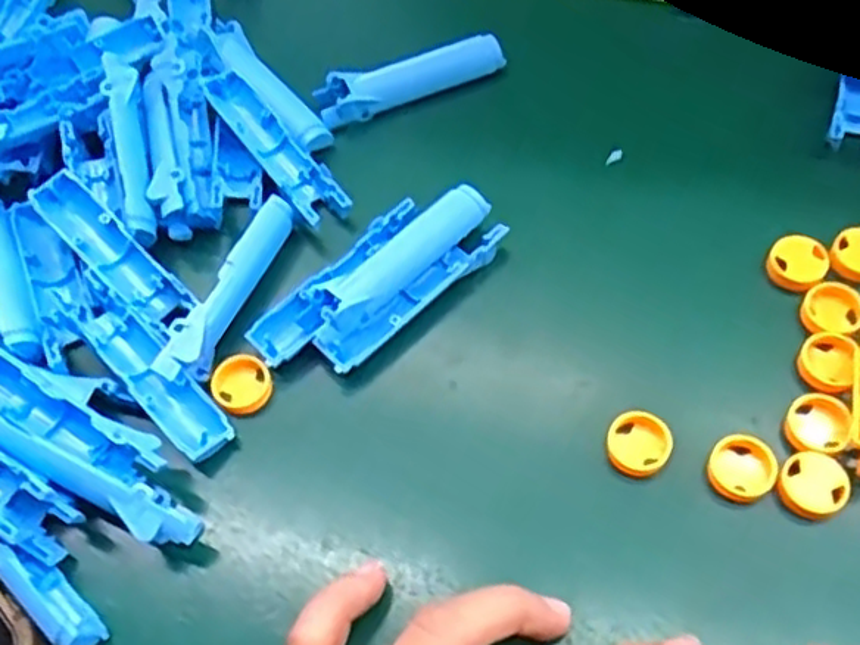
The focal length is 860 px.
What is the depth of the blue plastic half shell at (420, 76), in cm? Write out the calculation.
Endpoints: (317, 103), (504, 53)
Real size ≈ 7.8 cm
Apparent size = √((504 - 317)² + (103 - 53)²) = 194 px
Depth = focal length × real size / apparent size = 860 × 7.8 / 194 = 34.6 cm
